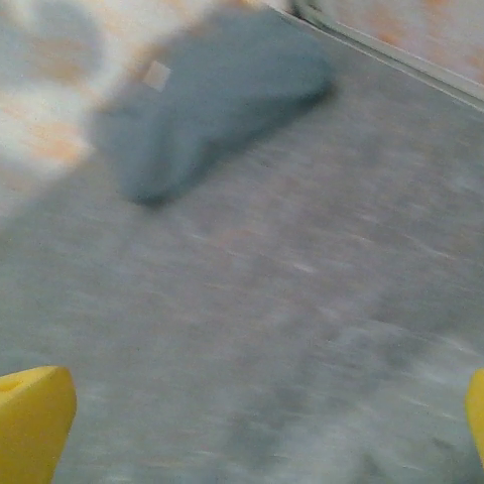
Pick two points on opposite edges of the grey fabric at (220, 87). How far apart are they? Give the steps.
Actual span ≈ 25.5 cm
Endpoints: (109, 161), (305, 31)
Span in pixels = √((305 − 109)² + (161 − 31)²) = 235 px
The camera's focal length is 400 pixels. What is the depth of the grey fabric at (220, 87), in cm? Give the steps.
Distance = focal length × actual span / span in pixels = 400 × 25.5 / 235 = 43.4 cm
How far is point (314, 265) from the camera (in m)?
0.270
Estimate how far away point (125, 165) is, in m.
0.429
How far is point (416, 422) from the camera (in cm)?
19.9
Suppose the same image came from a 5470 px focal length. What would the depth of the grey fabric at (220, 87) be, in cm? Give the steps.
Distance = focal length × actual span / span in pixels = 5470 × 25.5 / 235 = 593.6 cm
